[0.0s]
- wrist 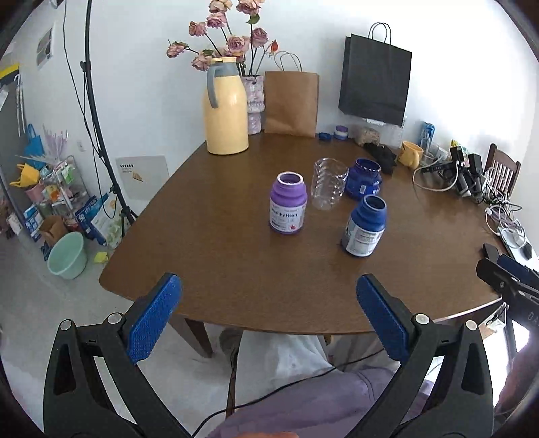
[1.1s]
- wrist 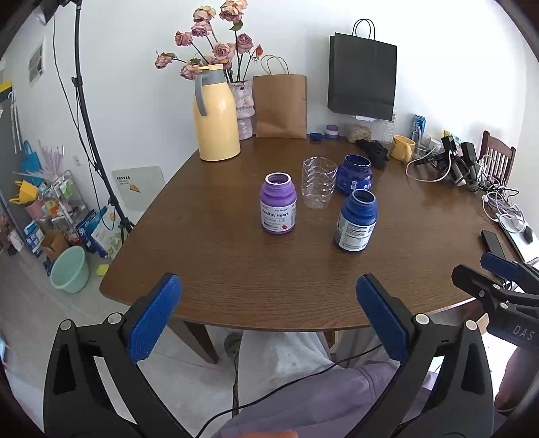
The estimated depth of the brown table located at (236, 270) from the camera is 32.1 cm.
